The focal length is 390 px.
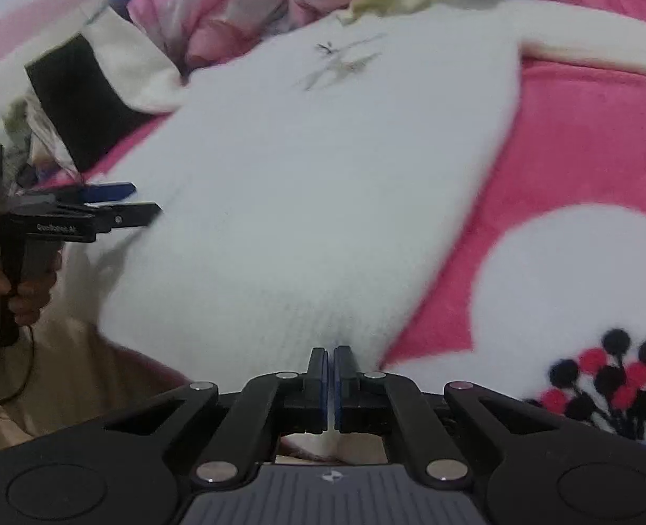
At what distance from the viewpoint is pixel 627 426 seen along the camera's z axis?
0.314 ft

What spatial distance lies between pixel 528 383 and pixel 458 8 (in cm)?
49.8

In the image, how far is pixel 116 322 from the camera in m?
0.247

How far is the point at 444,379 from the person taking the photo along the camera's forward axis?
139 millimetres

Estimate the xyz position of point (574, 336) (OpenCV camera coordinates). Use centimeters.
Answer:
(9.3, 2.7, 12.3)

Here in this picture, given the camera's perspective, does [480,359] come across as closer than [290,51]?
Yes

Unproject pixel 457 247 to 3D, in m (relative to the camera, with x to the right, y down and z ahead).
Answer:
(0.061, -0.007, 0.172)

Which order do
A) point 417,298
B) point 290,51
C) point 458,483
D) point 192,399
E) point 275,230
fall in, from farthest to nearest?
point 290,51
point 275,230
point 417,298
point 192,399
point 458,483

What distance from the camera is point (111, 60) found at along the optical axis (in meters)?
0.601

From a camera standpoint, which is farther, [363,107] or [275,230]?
[363,107]

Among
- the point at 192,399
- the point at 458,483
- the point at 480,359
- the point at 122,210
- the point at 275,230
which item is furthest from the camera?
the point at 122,210

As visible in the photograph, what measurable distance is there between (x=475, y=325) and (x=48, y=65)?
2.717 ft

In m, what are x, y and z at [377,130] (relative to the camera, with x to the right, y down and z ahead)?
(0.036, -0.087, 0.250)

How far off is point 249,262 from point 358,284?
6.7 centimetres

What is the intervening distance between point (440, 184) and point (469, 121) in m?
0.061

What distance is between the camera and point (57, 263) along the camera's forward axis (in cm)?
30.7

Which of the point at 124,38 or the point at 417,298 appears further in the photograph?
the point at 124,38

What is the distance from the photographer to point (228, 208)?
0.845ft

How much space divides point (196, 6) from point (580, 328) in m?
0.799

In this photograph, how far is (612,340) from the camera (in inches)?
4.48

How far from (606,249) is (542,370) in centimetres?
6.4

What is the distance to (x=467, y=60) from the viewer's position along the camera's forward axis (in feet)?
0.939

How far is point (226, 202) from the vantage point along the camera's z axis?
26.3cm
